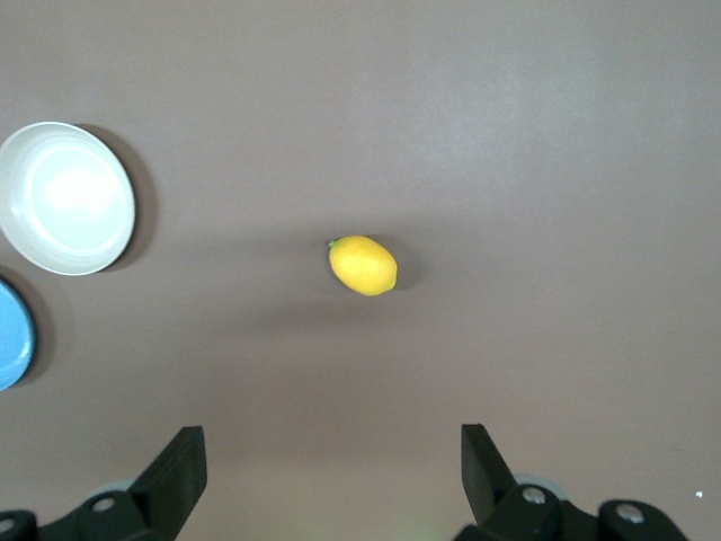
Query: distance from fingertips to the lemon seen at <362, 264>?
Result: approx. 0.35 m
